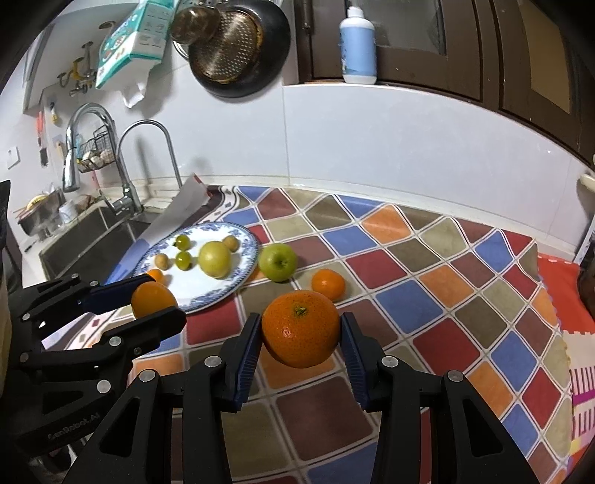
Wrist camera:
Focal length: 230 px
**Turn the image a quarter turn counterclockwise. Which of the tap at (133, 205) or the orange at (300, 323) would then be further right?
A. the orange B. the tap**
A

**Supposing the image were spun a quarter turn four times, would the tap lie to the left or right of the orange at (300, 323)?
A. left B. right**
A

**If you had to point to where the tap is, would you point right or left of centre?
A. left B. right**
A

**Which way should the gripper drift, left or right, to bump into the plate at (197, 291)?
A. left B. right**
A

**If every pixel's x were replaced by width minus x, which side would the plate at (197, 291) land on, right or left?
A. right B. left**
A

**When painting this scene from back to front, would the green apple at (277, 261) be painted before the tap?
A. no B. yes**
A

